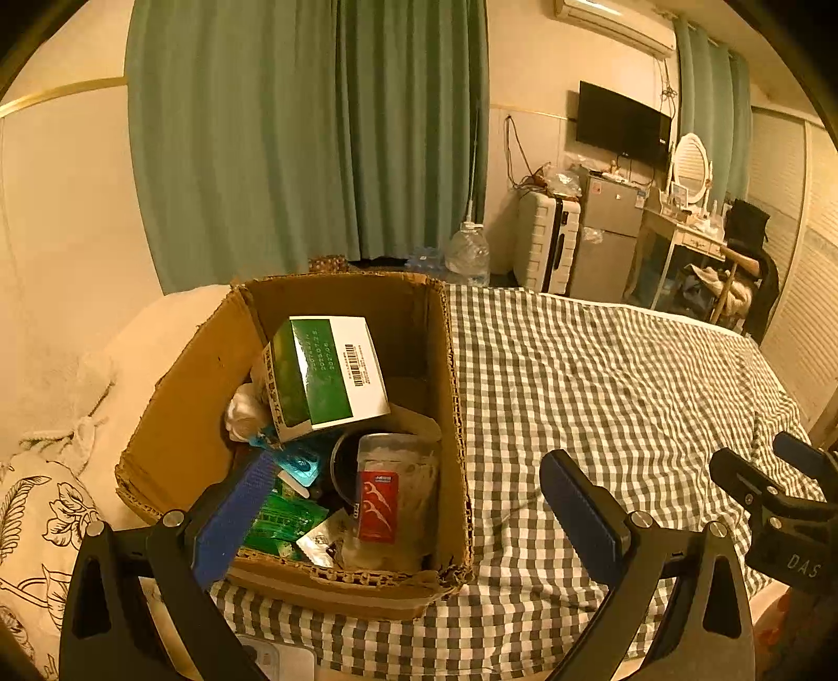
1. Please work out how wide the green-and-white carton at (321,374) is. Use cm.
9.7 cm
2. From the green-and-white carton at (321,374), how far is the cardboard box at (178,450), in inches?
5.7 in
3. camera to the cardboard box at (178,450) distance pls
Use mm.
213 mm
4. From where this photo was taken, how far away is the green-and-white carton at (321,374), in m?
0.234 m
